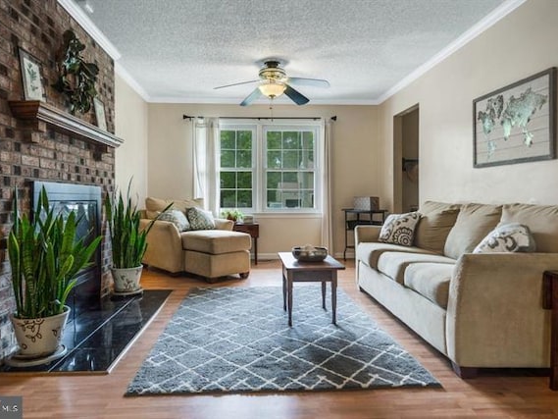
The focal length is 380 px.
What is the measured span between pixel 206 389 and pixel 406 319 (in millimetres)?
1508

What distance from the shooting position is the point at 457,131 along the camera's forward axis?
376 cm

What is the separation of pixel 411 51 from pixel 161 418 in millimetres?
3902

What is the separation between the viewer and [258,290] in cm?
384

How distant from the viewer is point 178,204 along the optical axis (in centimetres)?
516

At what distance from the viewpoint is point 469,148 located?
11.7 feet

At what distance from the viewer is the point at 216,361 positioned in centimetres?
216

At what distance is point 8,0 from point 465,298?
120 inches

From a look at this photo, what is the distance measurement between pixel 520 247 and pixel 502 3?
198 cm

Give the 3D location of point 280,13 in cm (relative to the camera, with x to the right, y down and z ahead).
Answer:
(1, -158, 307)

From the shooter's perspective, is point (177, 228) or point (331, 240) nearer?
point (177, 228)

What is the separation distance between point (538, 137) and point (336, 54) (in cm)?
208

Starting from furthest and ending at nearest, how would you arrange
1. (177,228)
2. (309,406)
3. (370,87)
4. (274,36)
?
(370,87), (177,228), (274,36), (309,406)

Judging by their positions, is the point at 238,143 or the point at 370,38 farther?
the point at 238,143

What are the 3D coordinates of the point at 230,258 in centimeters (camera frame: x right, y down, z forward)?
(-55, 56, 433)

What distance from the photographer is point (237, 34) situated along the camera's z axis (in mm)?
3457

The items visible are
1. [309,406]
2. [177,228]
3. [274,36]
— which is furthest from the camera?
[177,228]

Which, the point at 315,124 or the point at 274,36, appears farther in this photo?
the point at 315,124

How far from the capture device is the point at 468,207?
127 inches

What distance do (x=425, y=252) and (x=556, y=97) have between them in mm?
1437

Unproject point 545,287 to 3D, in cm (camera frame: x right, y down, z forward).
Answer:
(134, 39, 196)

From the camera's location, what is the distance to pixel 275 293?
3.72 meters

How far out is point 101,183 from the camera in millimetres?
3518
